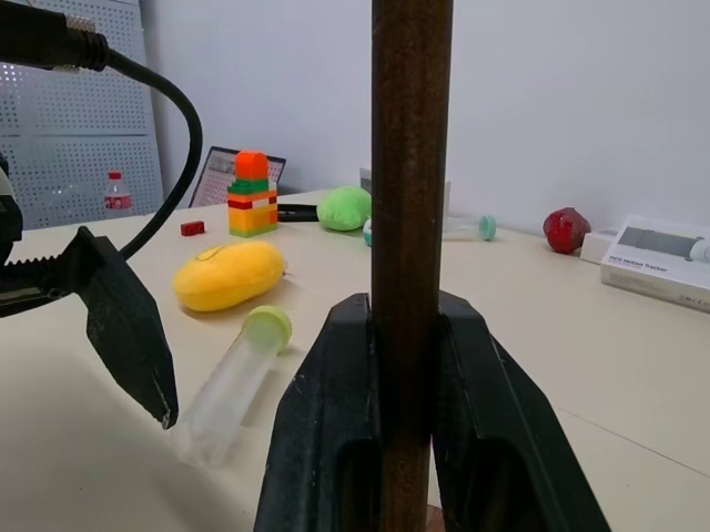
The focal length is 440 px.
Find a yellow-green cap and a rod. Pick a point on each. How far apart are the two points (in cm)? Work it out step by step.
Yellow-green cap: at (275, 320), depth ≈ 31.8 cm
Rod: at (412, 166), depth ≈ 7.1 cm
Difference across the image ≈ 8.5 cm
Depth difference = 31.8 - 7.1 = 24.7 cm
Distance = sqrt(difference across the image^2 + depth difference^2) = sqrt(8.5^2 + 24.7^2) = 26.1 cm
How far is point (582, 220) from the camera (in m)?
0.616
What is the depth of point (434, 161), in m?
0.072
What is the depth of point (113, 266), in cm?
13.9
